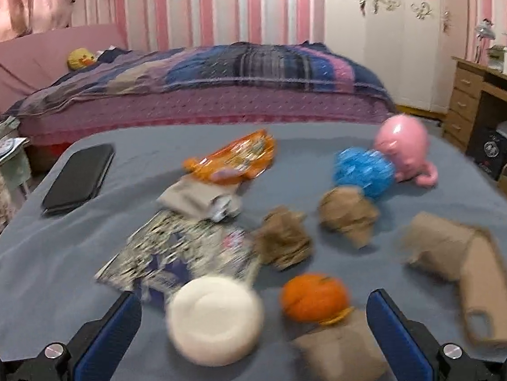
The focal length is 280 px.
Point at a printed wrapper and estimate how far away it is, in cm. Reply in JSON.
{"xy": [181, 258], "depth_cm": 21.1}
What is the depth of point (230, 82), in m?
1.079
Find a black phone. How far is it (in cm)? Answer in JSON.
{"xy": [78, 179], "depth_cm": 31.4}
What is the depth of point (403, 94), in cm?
224.0
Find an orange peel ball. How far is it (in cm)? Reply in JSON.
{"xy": [314, 297], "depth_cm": 16.2}
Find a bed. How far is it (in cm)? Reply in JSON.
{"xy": [208, 79], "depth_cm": 108.0}
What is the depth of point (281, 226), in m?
0.204
